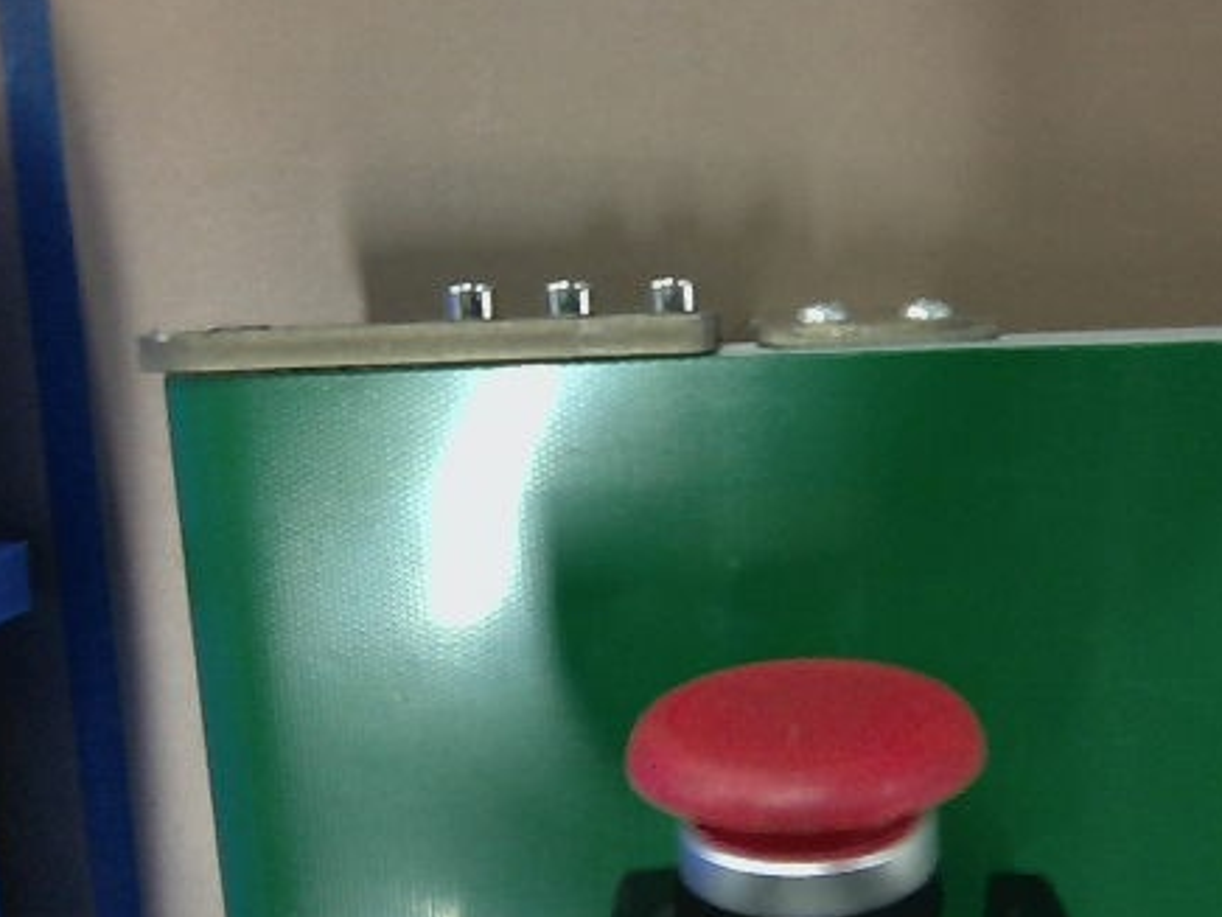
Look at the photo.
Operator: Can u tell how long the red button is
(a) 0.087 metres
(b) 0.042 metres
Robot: (b)
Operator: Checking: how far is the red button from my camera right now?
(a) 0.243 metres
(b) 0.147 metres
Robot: (b)
